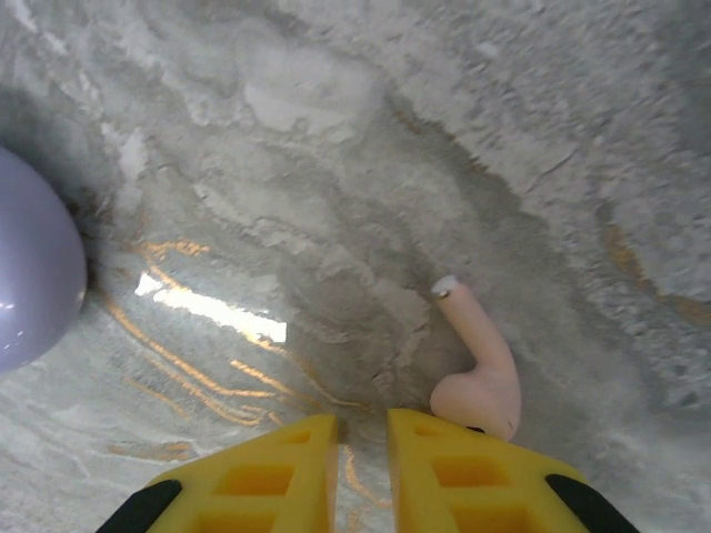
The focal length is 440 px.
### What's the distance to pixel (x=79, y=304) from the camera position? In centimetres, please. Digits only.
8.9

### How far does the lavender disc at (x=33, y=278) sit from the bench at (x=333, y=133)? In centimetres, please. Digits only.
6.0

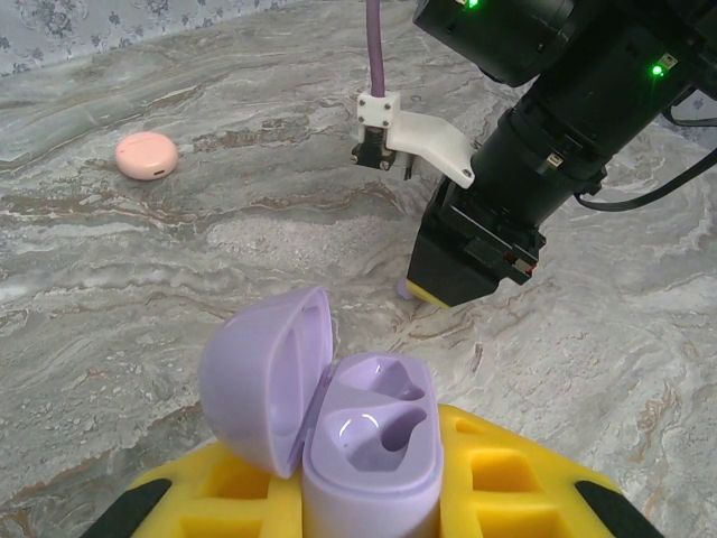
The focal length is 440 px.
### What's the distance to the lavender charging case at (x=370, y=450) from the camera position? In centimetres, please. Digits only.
6.4

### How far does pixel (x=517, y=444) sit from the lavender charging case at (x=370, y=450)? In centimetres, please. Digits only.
2.4

